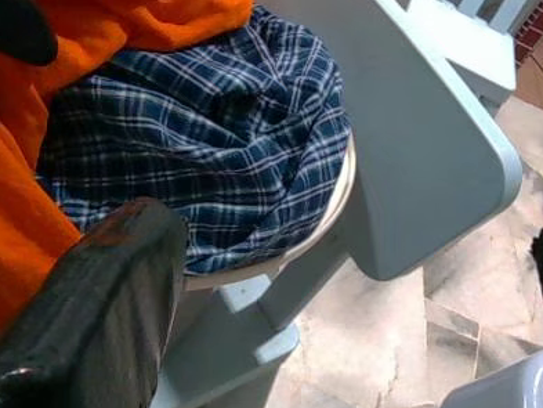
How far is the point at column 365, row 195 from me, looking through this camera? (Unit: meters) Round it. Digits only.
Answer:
0.49
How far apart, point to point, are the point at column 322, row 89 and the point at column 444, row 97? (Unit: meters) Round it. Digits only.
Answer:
0.11
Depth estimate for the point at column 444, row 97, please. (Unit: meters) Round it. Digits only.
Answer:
0.42
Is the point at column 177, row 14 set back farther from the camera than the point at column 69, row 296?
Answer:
Yep
